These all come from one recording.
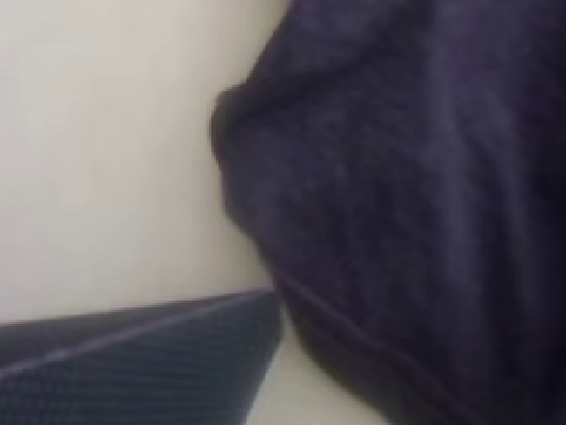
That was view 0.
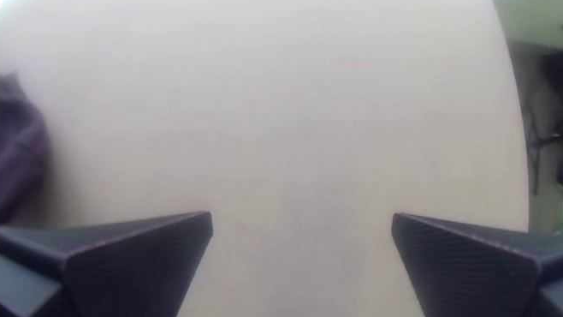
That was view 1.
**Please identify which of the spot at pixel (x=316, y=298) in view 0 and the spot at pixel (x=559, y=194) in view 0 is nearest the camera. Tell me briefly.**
I'd say the spot at pixel (x=559, y=194) in view 0.

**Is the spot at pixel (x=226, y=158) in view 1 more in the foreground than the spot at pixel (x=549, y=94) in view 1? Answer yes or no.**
Yes

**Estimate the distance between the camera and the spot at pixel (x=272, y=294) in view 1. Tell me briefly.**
It's roughly 264 mm from the lens.

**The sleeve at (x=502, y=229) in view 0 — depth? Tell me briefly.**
It's roughly 119 mm from the lens.

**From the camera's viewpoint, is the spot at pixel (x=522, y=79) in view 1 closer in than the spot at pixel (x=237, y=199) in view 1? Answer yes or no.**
No

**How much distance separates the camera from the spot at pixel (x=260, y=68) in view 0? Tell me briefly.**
Its depth is about 134 mm.

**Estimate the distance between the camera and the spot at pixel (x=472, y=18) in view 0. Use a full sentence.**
The spot at pixel (x=472, y=18) in view 0 sits about 116 mm away.

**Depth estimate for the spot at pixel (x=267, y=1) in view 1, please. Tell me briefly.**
Around 289 mm.

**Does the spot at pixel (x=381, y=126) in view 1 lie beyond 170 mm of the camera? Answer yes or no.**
Yes

